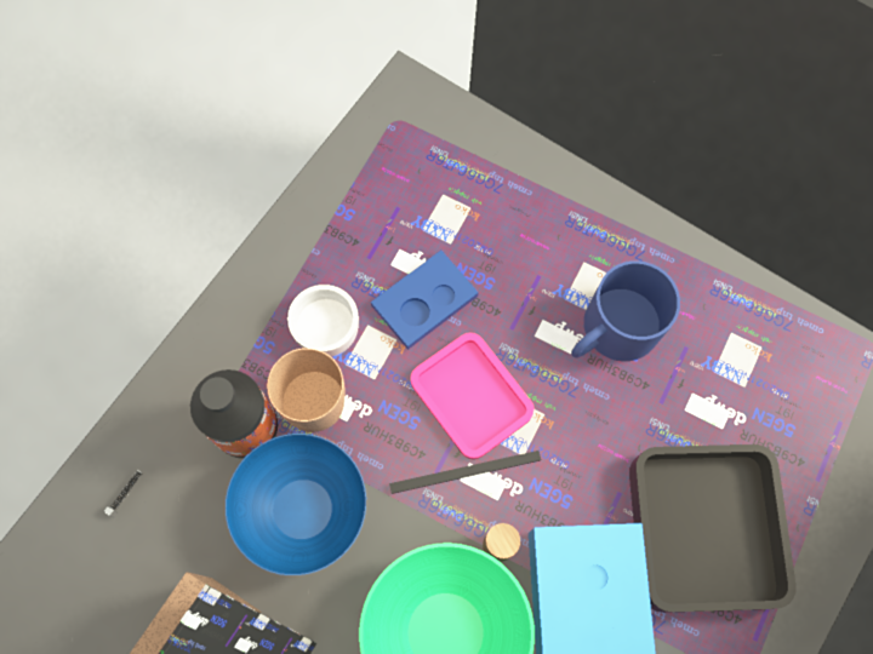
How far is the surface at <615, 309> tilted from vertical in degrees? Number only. 90
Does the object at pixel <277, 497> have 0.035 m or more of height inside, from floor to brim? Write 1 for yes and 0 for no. 1
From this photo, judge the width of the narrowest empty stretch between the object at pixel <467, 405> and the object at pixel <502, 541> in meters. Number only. 0.075
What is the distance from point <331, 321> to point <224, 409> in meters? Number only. 0.199
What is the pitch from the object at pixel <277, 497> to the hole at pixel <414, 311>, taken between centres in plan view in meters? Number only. 0.238
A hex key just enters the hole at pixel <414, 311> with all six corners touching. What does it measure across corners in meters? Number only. 0.032
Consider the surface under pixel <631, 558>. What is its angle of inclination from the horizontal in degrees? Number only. 0
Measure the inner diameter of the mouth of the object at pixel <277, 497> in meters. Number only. 0.134
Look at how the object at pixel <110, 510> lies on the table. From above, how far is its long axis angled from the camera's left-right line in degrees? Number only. 58
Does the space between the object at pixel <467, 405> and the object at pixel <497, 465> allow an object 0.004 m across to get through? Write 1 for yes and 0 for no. 1
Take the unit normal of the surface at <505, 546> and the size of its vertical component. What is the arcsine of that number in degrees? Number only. 90
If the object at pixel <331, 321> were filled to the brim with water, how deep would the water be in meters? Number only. 0.028
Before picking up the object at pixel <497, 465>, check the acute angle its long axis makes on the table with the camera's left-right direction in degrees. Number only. 13
